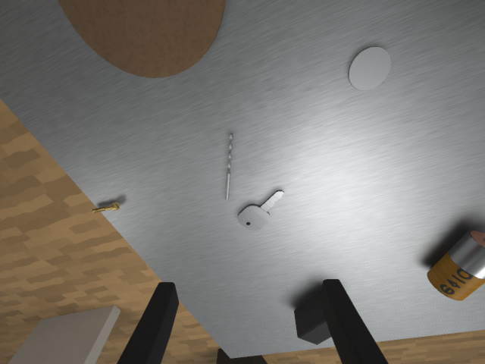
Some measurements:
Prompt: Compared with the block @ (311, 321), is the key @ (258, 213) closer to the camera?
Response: Yep.

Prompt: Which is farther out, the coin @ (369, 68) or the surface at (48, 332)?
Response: The surface at (48, 332).

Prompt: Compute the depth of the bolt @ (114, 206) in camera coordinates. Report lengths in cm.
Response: 21.2cm.

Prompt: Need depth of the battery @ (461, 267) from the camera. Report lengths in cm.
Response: 20.7cm.

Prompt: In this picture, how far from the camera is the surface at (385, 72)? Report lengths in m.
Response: 0.148m.

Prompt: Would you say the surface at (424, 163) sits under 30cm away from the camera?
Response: Yep.

